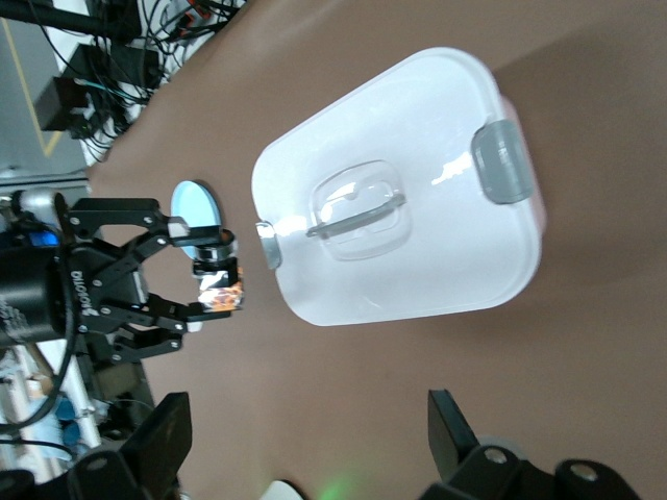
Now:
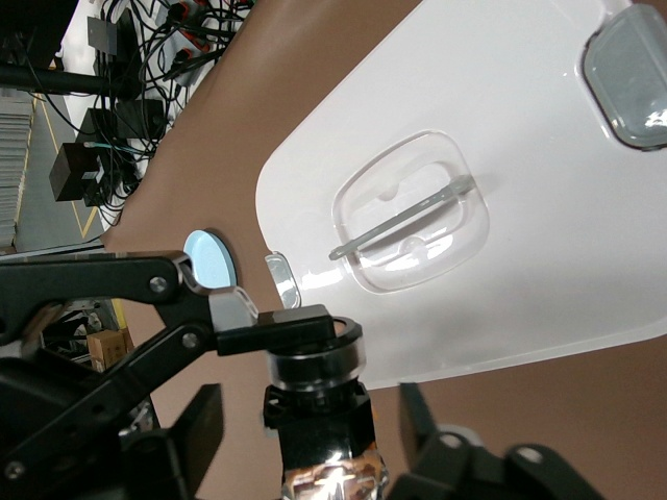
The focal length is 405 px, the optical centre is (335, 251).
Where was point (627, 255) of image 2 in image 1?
[482, 260]
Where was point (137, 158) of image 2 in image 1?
[129, 103]
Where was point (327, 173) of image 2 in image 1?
[310, 171]
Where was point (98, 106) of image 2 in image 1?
[90, 44]
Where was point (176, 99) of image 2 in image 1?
[173, 54]
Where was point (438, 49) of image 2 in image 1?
[393, 107]
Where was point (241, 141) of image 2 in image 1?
[235, 110]
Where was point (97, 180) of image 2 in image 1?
[85, 116]
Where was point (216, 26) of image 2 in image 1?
[218, 1]
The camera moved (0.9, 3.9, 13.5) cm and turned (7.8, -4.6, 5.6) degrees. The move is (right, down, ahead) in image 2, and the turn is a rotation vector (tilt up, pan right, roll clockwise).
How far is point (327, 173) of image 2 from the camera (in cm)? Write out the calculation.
Match in image 1: (310, 171)
Lens distortion: small
With the camera's turn undone = (310, 171) rotated by (-7.8, 4.6, -5.6) degrees = (338, 228)
Parallax in y = 228 - 173 = 55 px
Pixels from centre = 228 - 251 = -23 px
Depth = (focal length × move down - pixels from centre × move ahead) / parallax = (405 × 3.9 - (-23) × 13.5) / 55 = (1579.5 - (-310.5)) / 55 = 1890 / 55 = 34.4 cm
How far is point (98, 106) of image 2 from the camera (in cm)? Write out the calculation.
Match in image 1: (90, 44)
Lens distortion: small
With the camera's turn undone = (90, 44) rotated by (-7.8, 4.6, -5.6) degrees = (129, 137)
Parallax in x = 129 - 98 = 31 px
Pixels from centre = 129 - 335 = -206 px
Depth = (focal length × move right - pixels from centre × move ahead) / parallax = (405 × 0.9 - (-206) × 13.5) / 31 = (364.5 - (-2781)) / 31 = 3145.5 / 31 = 101.5 cm
